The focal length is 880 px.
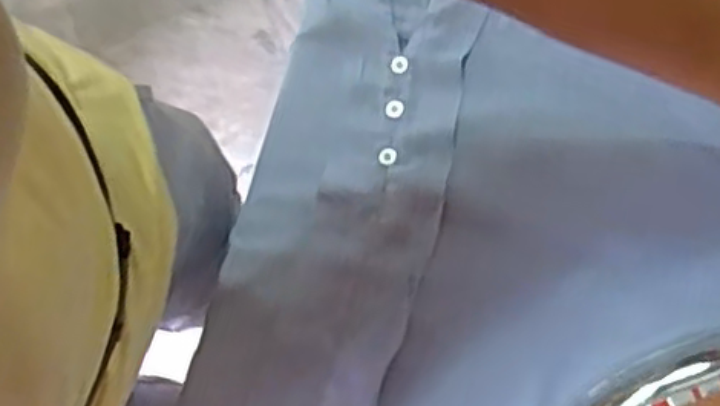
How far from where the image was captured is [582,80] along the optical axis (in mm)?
546

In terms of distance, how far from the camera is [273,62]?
4.865 ft

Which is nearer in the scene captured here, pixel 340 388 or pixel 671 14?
pixel 671 14

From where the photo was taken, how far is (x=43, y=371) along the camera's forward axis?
0.39m

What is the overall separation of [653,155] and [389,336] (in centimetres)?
19.2

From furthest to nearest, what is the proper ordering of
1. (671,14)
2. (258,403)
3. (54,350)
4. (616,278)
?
(258,403) > (616,278) > (54,350) > (671,14)

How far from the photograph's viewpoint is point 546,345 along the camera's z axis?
511 mm

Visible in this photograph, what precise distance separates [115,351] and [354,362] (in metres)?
0.13

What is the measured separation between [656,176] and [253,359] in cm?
27.0

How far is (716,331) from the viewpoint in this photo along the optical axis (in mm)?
486

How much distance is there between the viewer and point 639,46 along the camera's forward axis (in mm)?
377

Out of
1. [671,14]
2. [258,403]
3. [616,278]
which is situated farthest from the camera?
[258,403]

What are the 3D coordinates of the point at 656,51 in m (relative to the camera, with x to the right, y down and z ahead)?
(0.132, -0.068, 0.377)

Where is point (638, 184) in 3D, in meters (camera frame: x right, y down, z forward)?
(0.167, -0.010, 0.516)

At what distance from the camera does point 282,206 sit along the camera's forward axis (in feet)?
1.89

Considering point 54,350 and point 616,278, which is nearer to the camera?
point 54,350

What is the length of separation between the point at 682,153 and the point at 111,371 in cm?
33.8

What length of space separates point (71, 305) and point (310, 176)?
194mm

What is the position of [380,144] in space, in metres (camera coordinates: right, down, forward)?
(0.014, -0.037, 0.562)

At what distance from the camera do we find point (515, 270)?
52.5 centimetres

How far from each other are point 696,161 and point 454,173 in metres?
0.15

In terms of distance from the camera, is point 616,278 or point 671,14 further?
point 616,278

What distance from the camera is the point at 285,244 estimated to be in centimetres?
56.8
